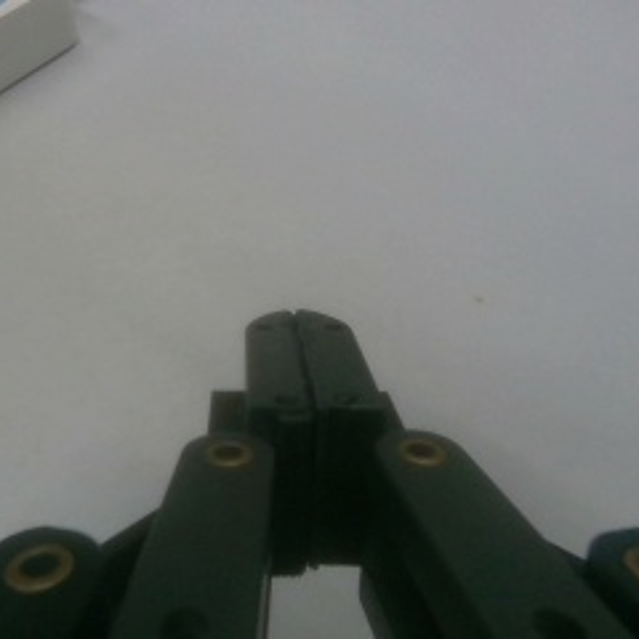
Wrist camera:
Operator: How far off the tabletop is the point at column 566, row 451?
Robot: It's 0.0 centimetres up.
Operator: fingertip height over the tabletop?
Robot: The tips are 5.4 centimetres up.
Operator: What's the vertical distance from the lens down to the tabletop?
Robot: It's 15.2 centimetres up.
